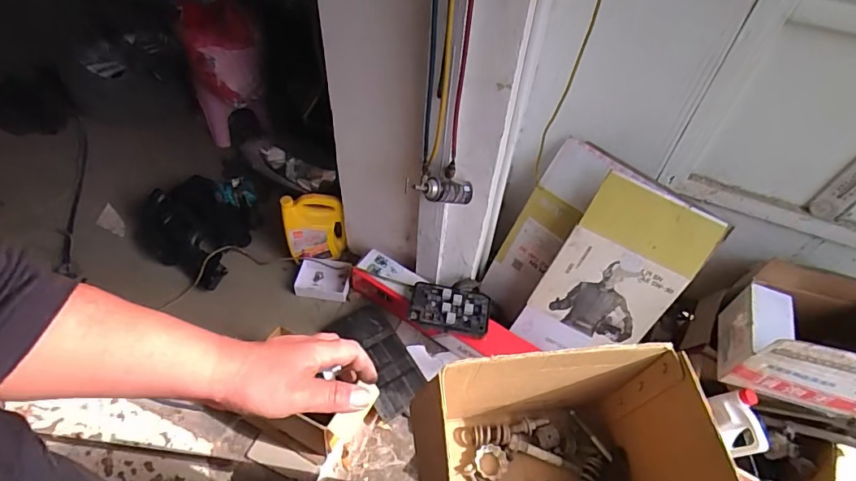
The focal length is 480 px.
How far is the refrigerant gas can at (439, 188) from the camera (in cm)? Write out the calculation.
Endpoints: (411, 186), (473, 194)
Actual size: about 15.9 cm
Apparent size = sqrt((473 - 411)^2 + (194 - 186)^2) = 63 px
Depth = focal length * actual size / apparent size = 480 * 15.9 / 63 = 121.1 cm
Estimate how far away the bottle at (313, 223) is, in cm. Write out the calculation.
Endpoints: (312, 193), (312, 257)
Actual size: about 23.0 cm
Apparent size = 257 - 193 = 64 px
Depth = focal length * actual size / apparent size = 480 * 23.0 / 64 = 172.5 cm
